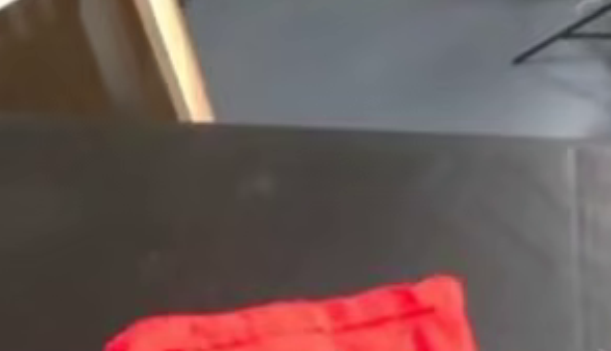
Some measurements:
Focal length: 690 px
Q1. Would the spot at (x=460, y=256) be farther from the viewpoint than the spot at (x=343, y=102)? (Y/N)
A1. N

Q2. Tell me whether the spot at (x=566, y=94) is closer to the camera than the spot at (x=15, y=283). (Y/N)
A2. N

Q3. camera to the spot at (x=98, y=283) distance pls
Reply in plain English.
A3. Somewhere near 33.6 centimetres.

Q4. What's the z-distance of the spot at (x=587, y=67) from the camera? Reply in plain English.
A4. 207.2 centimetres.

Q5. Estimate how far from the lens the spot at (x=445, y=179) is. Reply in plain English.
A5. Roughly 35.6 centimetres from the viewpoint.

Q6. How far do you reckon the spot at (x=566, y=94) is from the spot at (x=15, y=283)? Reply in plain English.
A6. It comes to 187.6 centimetres.

